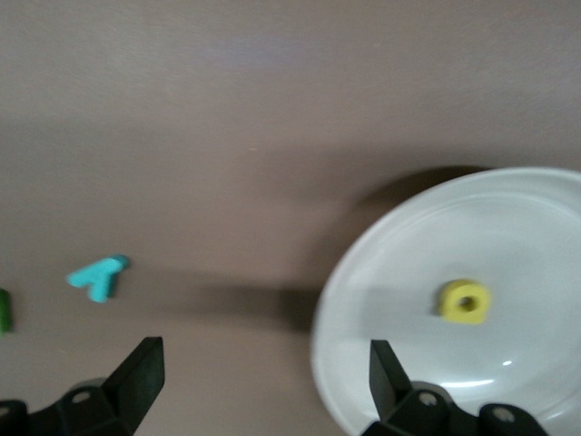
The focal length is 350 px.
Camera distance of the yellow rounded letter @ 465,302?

8.1 inches

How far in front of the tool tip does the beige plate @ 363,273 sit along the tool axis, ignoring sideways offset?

1.4 inches

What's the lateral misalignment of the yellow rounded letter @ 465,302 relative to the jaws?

right: 4.5 inches

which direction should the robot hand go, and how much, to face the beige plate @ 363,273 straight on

right: 2.0 inches, up: 1.0 inches

